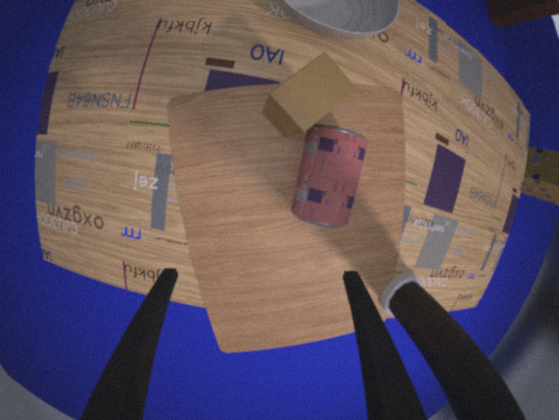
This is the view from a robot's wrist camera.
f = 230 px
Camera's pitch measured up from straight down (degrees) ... 17
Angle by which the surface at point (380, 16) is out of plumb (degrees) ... 26
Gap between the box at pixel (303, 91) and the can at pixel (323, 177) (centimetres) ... 0.6
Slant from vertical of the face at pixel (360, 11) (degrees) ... 47
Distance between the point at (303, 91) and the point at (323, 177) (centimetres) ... 9.3
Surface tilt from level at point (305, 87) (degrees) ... 0
